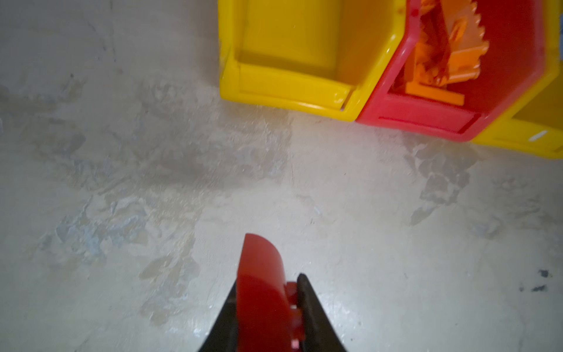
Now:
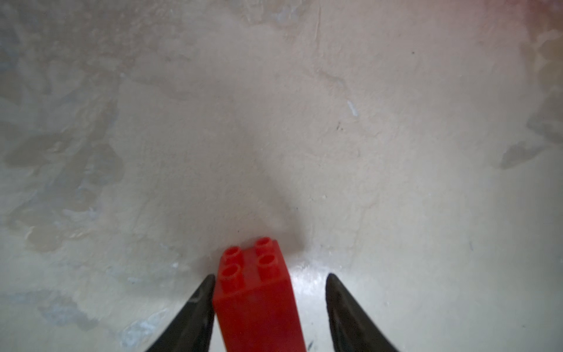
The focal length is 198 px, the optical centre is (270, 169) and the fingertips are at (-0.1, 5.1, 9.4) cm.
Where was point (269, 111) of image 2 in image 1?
[272, 222]
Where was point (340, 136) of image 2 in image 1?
[313, 227]
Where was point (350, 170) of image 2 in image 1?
[322, 244]
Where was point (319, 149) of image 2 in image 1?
[302, 236]
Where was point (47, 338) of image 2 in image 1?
out of view
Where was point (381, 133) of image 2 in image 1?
[336, 220]
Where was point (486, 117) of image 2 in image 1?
[394, 198]
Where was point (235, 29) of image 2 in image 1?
[250, 184]
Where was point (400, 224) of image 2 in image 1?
[358, 271]
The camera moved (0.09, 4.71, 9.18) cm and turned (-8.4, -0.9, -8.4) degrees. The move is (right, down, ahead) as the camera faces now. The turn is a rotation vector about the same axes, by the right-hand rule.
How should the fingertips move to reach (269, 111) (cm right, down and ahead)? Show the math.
In image 1: (272, 222)
Lens distortion: small, but non-square pixels can throw off triangulation
Estimated depth ~ 10.2 cm
Right of the camera ~ -0.1 cm
Down from the camera ~ -2.8 cm
From the fingertips = (right, down, depth) - fingertips = (-0.1, -2.8, 10.2) - (-0.1, 5.1, 9.4) = (0.0, -7.9, 0.8) cm
Between the fingers? no
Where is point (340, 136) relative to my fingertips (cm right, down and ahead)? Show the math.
In image 1: (313, 227)
Lens distortion: small, but non-square pixels can throw off triangulation
Estimated depth ~ 10.9 cm
Right of the camera = (x - centre x) * depth / focal length = (340 - 270) * 10.9 / 198 = 3.9 cm
Down from the camera = (y - centre y) * depth / focal length = (136 - 169) * 10.9 / 198 = -1.8 cm
From the fingertips = (right, down, depth) - fingertips = (3.9, -1.8, 10.9) - (-0.1, 5.1, 9.4) = (4.0, -6.9, 1.5) cm
Between the fingers? no
